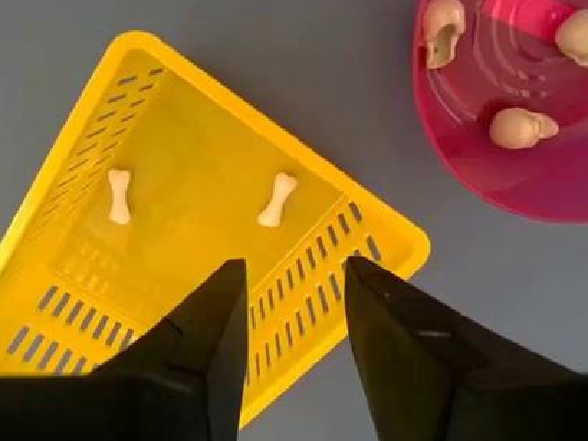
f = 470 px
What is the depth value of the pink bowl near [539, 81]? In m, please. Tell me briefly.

The camera sees the pink bowl near [539, 81] at a depth of 0.179 m.

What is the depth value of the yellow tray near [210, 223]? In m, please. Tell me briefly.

The camera sees the yellow tray near [210, 223] at a depth of 0.205 m.

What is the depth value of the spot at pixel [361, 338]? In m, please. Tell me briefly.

The camera sees the spot at pixel [361, 338] at a depth of 0.096 m.

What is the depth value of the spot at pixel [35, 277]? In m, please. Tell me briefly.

The camera sees the spot at pixel [35, 277] at a depth of 0.202 m.

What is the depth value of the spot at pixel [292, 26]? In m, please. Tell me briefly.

The camera sees the spot at pixel [292, 26] at a depth of 0.170 m.

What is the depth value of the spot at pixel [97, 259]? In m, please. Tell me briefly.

The camera sees the spot at pixel [97, 259] at a depth of 0.212 m.

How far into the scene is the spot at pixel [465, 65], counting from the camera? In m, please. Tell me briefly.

The spot at pixel [465, 65] appears at a camera distance of 0.176 m.

